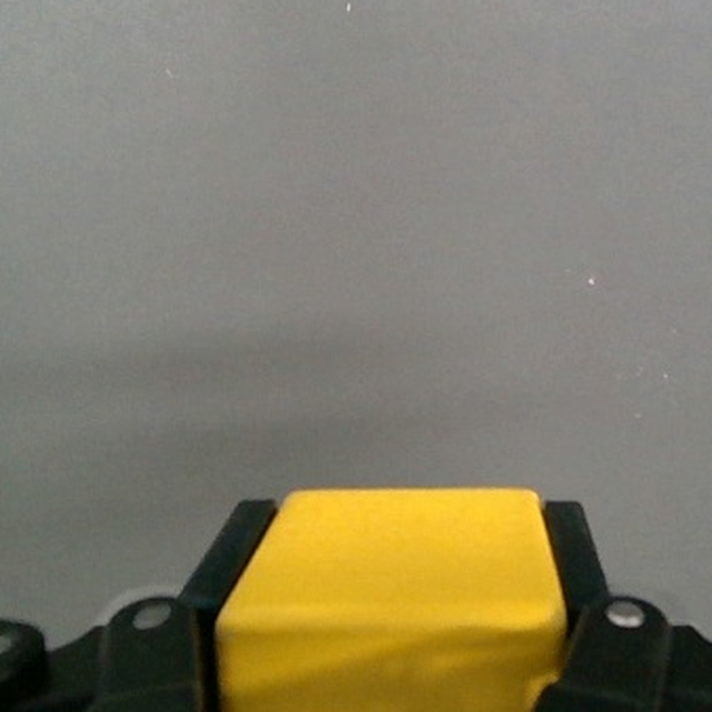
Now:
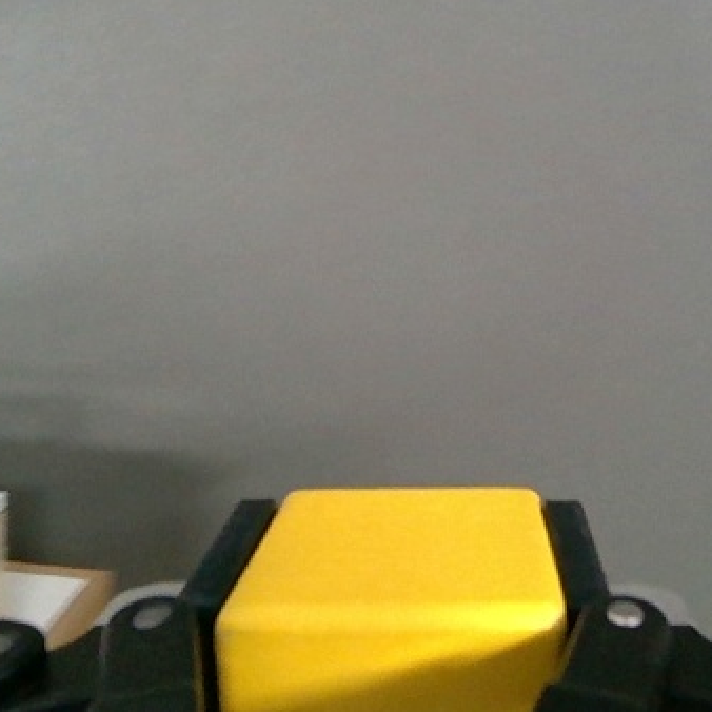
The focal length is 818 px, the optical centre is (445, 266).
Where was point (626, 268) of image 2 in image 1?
[193, 393]
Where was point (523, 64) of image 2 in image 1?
[105, 191]
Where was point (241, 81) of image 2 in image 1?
out of view
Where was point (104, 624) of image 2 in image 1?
on the gripper
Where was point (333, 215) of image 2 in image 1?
out of view
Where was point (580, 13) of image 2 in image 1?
[163, 153]
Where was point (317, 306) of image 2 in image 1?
out of view
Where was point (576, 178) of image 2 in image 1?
[149, 303]
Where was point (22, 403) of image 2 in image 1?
out of view
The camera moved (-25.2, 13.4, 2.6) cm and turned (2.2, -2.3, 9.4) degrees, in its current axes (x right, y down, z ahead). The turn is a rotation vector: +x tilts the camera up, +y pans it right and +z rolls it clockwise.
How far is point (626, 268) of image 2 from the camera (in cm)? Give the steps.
Same point in image 1: (193, 393)
Lens distortion: small
Without the rotation = (193, 393) rotated by (-2.2, 2.3, -9.4) degrees = (253, 460)
Parallax in x = 253 - 626 = -373 px
Pixels from centre = 253 - 445 = -192 px
Depth = (focal length * move right - pixels from centre * move ahead) / parallax = (818 * (-25.2) - (-192) * 2.6) / (-373) = (-20613.6 - (-499.2)) / (-373) = -20114.4 / (-373) = 53.9 cm
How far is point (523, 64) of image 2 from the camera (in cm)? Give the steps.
Same point in image 1: (105, 191)
Lens distortion: small
Without the rotation = (105, 191) rotated by (-2.2, 2.3, -9.4) degrees = (138, 276)
Parallax in x = 138 - 523 = -385 px
Pixels from centre = 138 - 445 = -307 px
Depth = (focal length * move right - pixels from centre * move ahead) / parallax = (818 * (-25.2) - (-307) * 2.6) / (-385) = (-20613.6 - (-798.2)) / (-385) = -19815.4 / (-385) = 51.5 cm
